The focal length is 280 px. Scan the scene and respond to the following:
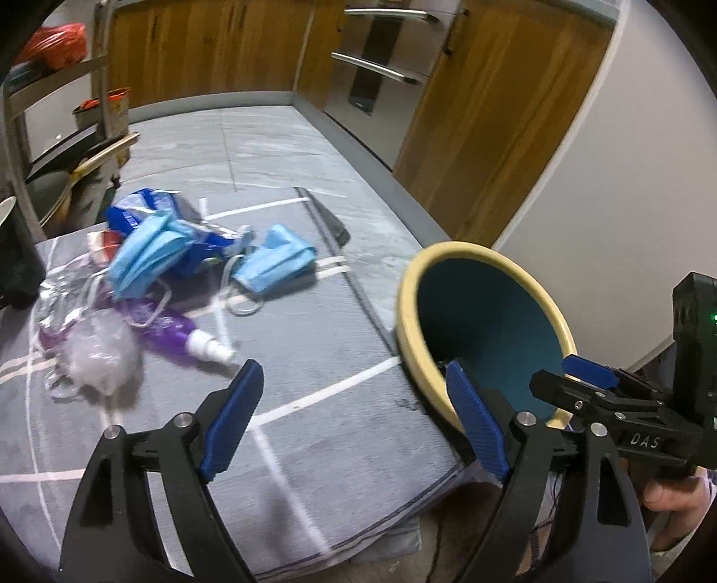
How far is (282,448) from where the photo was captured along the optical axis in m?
0.174

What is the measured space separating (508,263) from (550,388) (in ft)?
0.833

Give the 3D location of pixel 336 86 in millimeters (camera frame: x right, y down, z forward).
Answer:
(-76, -855, 900)

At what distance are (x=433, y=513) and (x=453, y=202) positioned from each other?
2.119 ft

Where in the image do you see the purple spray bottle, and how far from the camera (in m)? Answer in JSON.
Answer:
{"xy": [179, 337], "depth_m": 0.181}

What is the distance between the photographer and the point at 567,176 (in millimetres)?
270

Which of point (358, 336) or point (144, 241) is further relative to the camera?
point (358, 336)

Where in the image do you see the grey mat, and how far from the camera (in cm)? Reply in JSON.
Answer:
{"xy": [336, 440], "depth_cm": 18.7}

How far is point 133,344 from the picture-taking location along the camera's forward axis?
0.167 m

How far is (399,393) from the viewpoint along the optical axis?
0.222 m

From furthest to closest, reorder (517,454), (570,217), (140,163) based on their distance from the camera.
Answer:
(140,163) > (570,217) > (517,454)

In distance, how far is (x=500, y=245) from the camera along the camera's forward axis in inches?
16.07

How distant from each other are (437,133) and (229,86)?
4.137 ft

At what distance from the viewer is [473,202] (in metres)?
0.550

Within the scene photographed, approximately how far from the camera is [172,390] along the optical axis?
17.4cm

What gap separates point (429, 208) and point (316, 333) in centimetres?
55.3

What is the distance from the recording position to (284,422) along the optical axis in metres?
0.186

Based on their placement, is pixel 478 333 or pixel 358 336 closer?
pixel 358 336

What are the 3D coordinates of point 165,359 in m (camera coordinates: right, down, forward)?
(-0.160, 0.055, 0.187)
